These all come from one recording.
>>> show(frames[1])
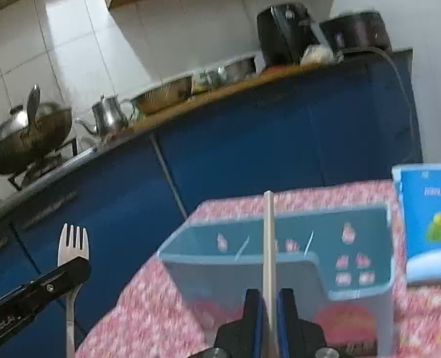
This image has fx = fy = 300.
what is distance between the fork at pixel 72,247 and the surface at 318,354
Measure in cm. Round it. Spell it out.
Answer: twenty centimetres
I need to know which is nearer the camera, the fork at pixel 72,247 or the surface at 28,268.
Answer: the fork at pixel 72,247
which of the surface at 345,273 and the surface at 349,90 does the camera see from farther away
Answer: the surface at 349,90
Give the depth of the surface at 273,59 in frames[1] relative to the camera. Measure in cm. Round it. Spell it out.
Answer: one hundred seventeen centimetres
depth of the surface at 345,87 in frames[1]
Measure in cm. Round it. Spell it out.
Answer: ninety-five centimetres
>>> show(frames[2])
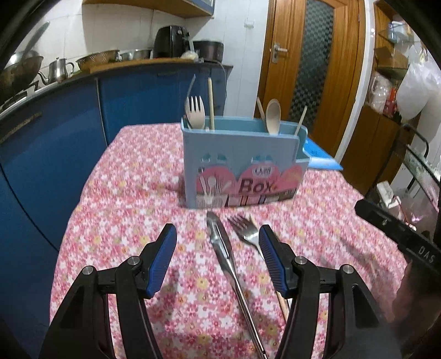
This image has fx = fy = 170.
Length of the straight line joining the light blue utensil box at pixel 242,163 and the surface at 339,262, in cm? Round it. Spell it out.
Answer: nineteen centimetres
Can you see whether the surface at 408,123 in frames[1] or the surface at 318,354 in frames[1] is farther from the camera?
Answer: the surface at 408,123 in frames[1]
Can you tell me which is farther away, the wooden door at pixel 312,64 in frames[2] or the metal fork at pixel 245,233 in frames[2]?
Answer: the wooden door
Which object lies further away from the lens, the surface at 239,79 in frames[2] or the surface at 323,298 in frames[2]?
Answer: the surface at 239,79 in frames[2]
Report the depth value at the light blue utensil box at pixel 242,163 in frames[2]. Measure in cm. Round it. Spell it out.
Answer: twenty centimetres
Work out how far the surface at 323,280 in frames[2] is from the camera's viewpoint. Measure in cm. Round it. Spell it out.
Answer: six centimetres
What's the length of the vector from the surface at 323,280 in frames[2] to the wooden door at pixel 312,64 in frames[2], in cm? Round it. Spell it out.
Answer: one hundred forty-nine centimetres
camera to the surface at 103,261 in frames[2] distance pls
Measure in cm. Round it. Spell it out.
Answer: fifteen centimetres
